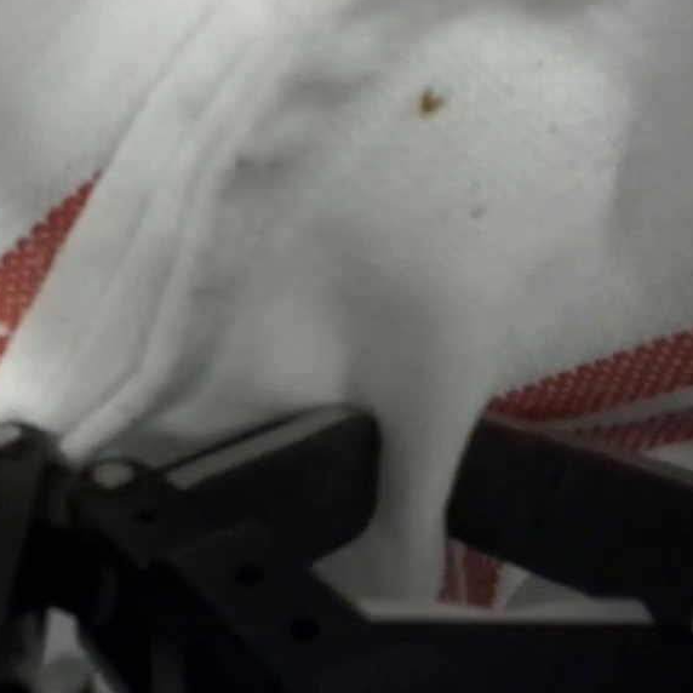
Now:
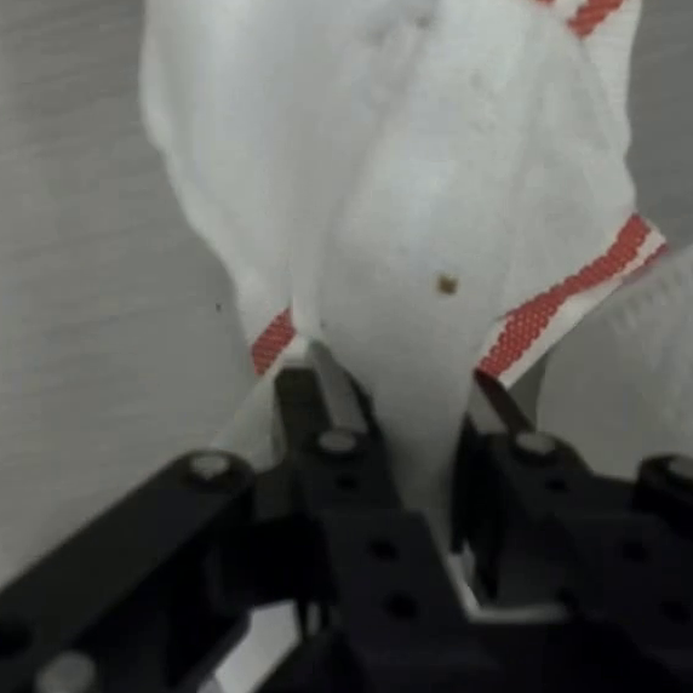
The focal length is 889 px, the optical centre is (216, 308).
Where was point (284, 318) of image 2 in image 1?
moved
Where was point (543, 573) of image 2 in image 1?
on the gripper
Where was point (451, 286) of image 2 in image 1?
moved
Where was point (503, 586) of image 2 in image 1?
on the gripper
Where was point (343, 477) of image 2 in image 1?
on the gripper
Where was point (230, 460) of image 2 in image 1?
on the gripper
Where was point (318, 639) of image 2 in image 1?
on the gripper
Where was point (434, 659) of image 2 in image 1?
on the gripper
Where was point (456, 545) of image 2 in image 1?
on the gripper
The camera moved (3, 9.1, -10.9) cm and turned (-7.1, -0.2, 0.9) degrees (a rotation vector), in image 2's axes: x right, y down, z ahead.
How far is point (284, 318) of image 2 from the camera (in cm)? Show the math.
Match in image 1: it moved, so can't triangulate
Depth by eye ≈ 16.9 cm
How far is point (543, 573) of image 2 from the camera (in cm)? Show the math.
Match in image 1: it moves with the camera, so can't triangulate
Depth by eye ≈ 11.2 cm
